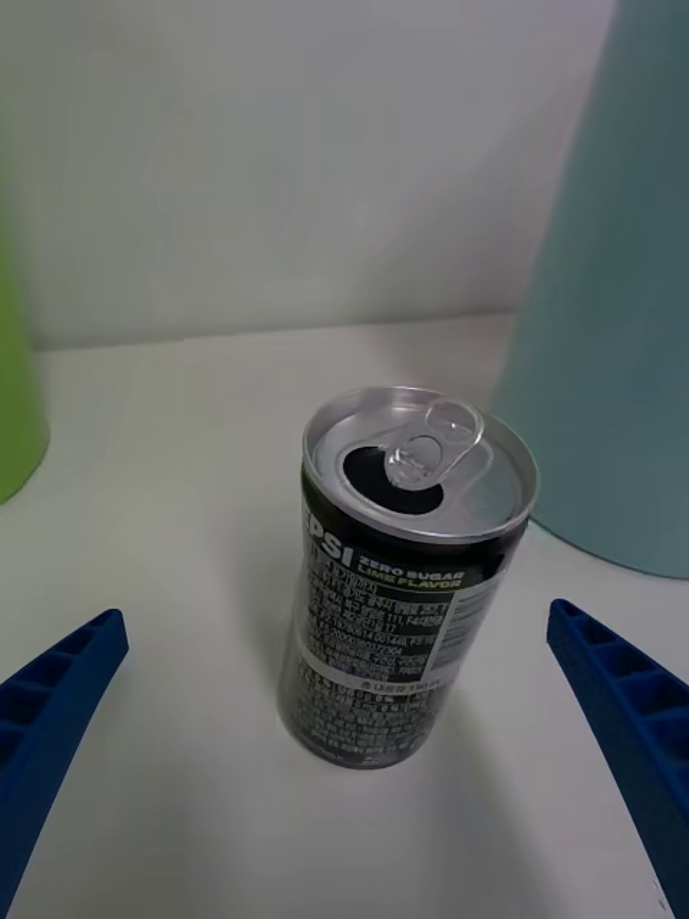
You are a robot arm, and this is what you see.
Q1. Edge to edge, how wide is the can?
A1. Around 4.4 cm, I'd say.

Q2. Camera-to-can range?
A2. Its depth is about 11.1 cm.

